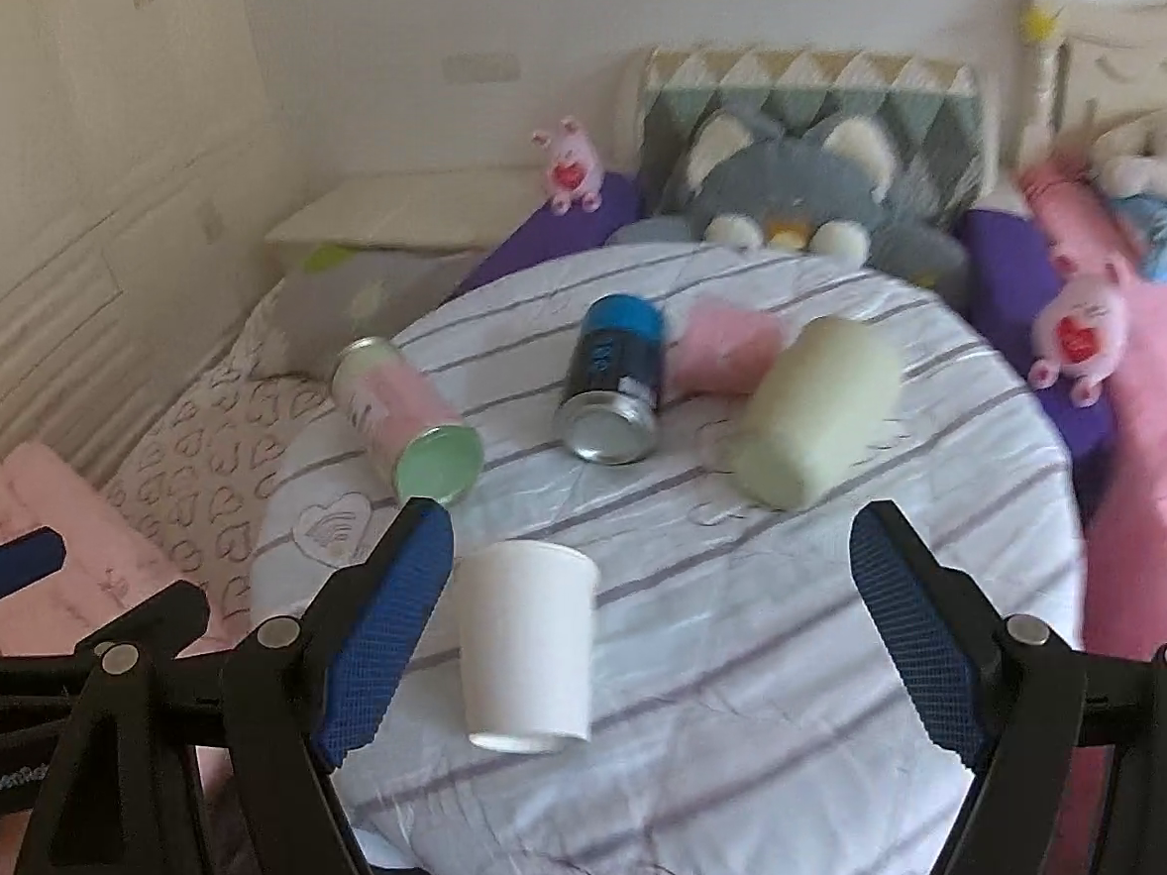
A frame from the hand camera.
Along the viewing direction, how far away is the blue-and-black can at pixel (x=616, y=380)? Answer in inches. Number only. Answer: 14.4
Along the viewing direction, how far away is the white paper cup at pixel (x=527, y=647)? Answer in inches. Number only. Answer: 9.1
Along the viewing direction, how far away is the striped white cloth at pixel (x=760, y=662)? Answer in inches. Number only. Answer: 10.4
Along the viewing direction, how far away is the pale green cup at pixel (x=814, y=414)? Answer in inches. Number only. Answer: 12.6
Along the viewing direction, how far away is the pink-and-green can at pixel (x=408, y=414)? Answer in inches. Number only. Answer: 13.6
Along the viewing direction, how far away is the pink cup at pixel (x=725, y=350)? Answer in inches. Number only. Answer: 15.5
